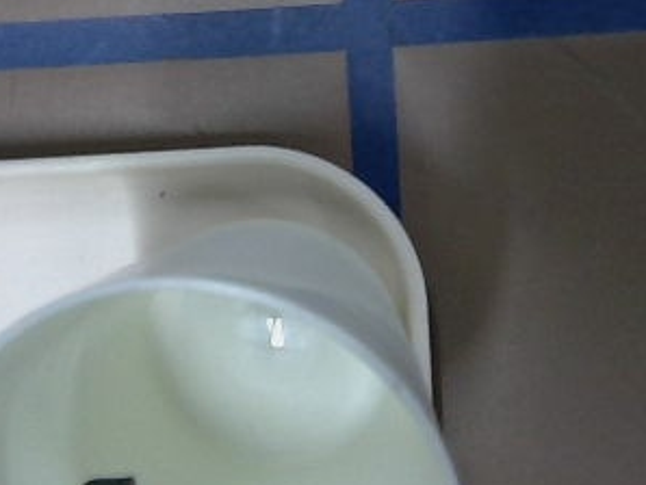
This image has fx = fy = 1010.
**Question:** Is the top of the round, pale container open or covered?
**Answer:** Open

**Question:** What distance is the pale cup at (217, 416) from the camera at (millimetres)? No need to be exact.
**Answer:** Somewhere near 228 millimetres.

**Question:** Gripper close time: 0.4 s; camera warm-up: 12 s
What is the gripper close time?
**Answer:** 0.4 s

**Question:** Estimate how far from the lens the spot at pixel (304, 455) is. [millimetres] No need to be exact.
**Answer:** Depth: 227 millimetres.

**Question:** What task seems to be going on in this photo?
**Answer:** A pale, round container seems to be being placed on or picked up from a white tray.

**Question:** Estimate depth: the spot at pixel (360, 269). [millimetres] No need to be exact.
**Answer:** Maybe 213 millimetres.

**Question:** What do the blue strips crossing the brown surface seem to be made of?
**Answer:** Adhesive tape

